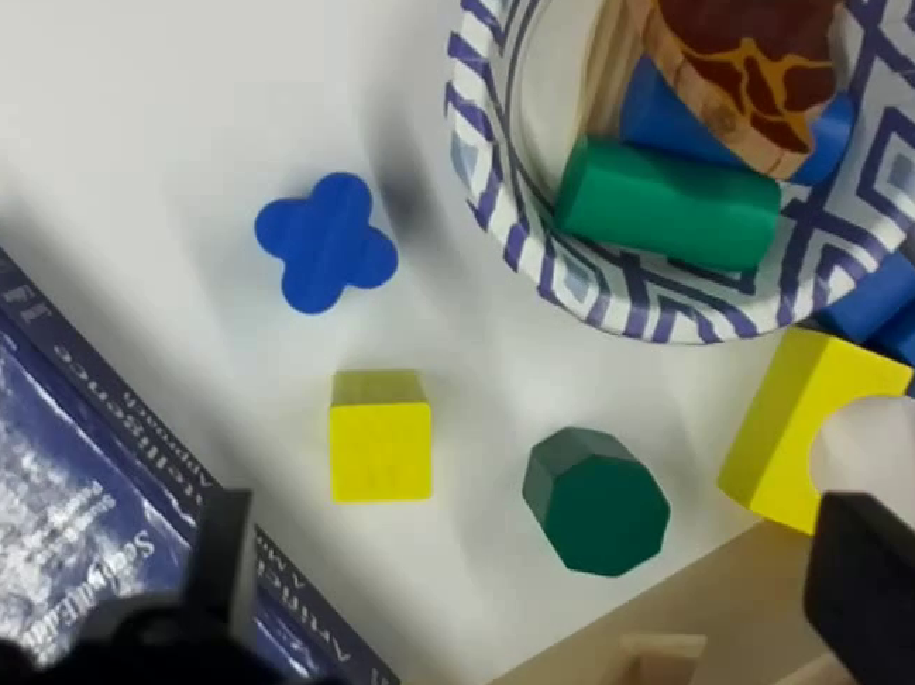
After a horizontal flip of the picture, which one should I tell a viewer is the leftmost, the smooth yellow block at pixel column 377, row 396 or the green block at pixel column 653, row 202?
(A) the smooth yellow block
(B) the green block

(B) the green block

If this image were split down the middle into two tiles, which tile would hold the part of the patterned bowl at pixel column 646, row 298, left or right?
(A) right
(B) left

(A) right

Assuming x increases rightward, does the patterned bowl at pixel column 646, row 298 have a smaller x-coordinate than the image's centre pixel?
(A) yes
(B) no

(B) no

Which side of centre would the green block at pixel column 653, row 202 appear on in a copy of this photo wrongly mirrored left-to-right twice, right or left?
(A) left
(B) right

(B) right

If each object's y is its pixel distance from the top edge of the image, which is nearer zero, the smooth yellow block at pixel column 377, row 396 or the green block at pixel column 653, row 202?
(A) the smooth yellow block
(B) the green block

(B) the green block

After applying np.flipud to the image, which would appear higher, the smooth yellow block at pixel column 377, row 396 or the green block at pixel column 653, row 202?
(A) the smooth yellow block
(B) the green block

(A) the smooth yellow block

